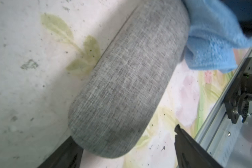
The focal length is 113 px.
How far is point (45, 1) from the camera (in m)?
0.086
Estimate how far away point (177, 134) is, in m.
0.091
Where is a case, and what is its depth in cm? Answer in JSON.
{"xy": [127, 78], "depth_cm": 8.4}
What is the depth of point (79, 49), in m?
0.099
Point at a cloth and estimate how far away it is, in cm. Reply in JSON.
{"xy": [215, 34], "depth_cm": 11.6}
